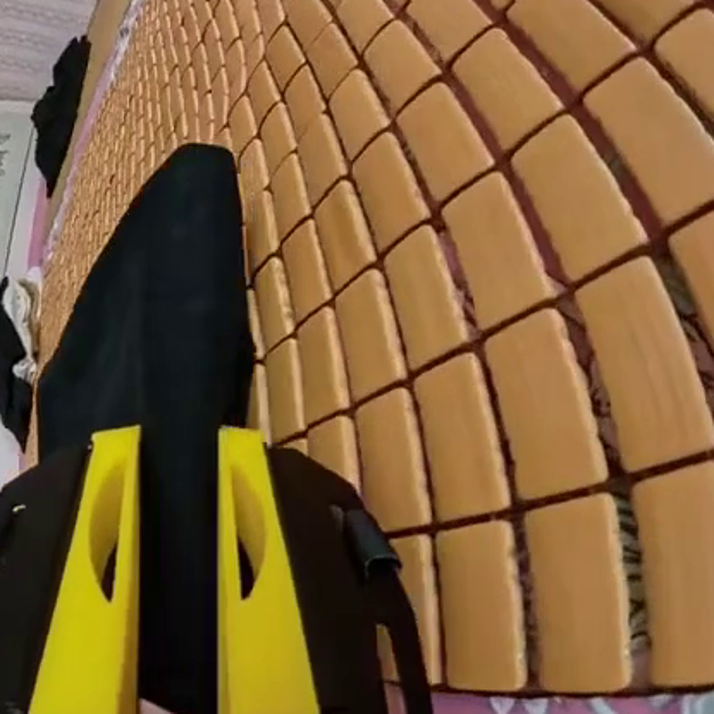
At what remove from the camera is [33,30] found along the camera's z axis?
134.2cm

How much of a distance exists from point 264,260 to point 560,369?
0.146 metres

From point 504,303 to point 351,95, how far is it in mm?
110

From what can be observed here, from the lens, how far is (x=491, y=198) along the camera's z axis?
128mm

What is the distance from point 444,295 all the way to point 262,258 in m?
0.109

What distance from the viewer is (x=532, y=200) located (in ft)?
0.391

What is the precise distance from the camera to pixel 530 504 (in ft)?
0.349

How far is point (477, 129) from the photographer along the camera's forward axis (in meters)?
0.134

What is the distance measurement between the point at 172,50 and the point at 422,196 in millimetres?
425

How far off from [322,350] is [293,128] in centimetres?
11.3

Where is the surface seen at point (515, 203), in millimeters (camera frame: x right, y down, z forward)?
(42, -38, 123)

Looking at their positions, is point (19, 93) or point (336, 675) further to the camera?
point (19, 93)

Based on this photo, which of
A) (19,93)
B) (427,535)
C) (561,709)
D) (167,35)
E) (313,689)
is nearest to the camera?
(313,689)

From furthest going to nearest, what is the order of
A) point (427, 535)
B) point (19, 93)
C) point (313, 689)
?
point (19, 93) > point (427, 535) > point (313, 689)

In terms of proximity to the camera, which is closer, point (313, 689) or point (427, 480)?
point (313, 689)

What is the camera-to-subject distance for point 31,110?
5.100 ft

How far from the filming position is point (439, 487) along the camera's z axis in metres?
0.126

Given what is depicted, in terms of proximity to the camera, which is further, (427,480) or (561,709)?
(427,480)

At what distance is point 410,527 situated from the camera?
5.12 inches

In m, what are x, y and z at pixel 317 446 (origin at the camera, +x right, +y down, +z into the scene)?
(-0.013, 0.030, 0.166)

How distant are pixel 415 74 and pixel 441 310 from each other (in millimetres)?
83

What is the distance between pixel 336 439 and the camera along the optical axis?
0.523ft

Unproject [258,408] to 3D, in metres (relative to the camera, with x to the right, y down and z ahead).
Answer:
(-0.041, 0.021, 0.200)
